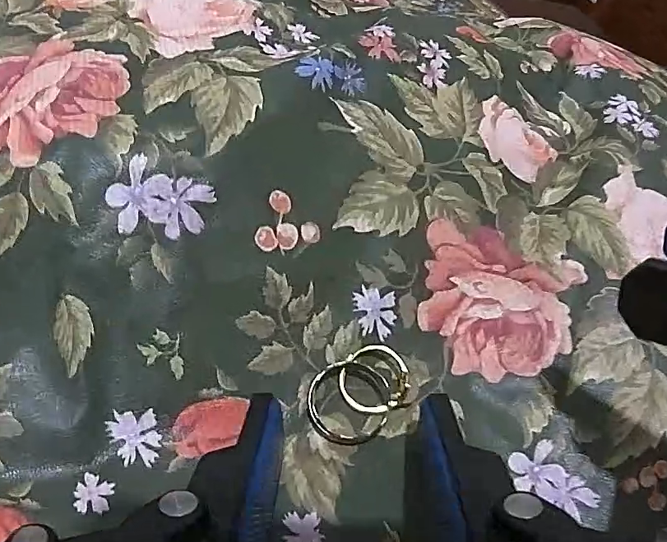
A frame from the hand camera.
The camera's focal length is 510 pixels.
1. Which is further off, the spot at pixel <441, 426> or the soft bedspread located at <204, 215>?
That would be the soft bedspread located at <204, 215>.
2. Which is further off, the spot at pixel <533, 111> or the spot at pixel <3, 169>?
That would be the spot at pixel <533, 111>.
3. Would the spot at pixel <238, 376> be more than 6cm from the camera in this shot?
Yes.
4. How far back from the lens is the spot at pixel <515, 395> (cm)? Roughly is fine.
The spot at pixel <515, 395> sits about 14cm away.
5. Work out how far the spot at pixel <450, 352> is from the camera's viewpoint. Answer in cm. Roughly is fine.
The spot at pixel <450, 352> sits about 14cm away.
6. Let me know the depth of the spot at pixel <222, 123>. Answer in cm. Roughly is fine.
I'd estimate 14cm.
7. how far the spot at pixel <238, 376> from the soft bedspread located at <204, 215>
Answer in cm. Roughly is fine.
I get 4cm.
